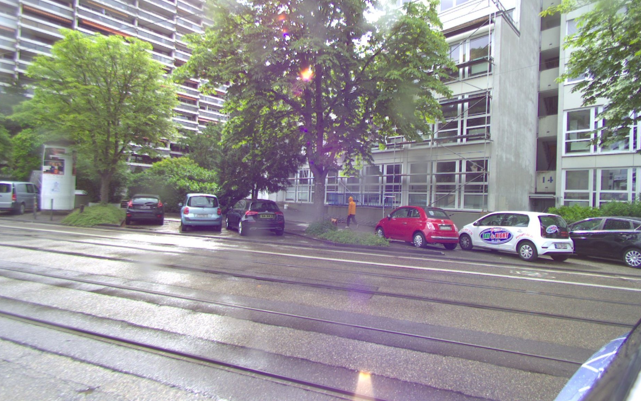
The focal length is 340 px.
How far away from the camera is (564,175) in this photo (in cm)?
2223

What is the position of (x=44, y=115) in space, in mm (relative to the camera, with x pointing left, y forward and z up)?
(15542, 19088, 4591)

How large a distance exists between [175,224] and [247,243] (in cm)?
740

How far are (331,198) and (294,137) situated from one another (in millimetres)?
7638

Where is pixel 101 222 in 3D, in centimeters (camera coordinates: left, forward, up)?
(981, 1527, -95)

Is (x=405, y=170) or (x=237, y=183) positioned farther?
(x=405, y=170)

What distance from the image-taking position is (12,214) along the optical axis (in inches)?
780

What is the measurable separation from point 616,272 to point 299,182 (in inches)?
1030

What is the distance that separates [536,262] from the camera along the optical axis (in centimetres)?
995

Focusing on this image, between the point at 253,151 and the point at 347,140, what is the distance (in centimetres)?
535

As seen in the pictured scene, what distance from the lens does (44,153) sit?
1933 centimetres

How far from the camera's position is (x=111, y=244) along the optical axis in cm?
927

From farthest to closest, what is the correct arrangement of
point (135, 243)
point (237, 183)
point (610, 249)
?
point (237, 183) > point (610, 249) > point (135, 243)

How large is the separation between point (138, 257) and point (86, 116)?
13.6 m

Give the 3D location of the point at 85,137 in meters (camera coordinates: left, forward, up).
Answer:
(15.20, 21.92, 3.88)

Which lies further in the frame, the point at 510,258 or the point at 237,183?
the point at 237,183

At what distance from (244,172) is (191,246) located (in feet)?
35.3

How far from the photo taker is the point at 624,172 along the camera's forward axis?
24304 mm

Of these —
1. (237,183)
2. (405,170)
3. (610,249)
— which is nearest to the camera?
(610,249)

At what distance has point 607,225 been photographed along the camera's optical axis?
35.1 ft

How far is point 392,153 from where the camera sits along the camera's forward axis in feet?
76.6

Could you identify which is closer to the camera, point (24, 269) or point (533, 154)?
point (24, 269)

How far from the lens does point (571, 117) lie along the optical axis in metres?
23.6
